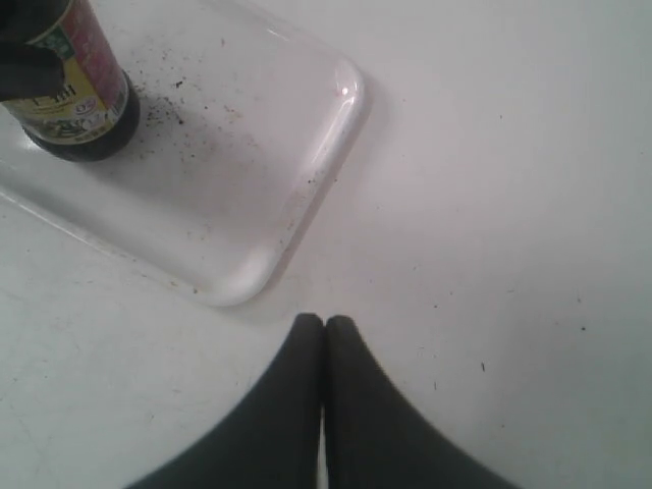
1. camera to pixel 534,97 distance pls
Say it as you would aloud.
Thirty-eight centimetres
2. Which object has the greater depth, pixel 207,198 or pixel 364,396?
Pixel 207,198
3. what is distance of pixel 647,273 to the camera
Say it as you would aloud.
Thirty-six centimetres
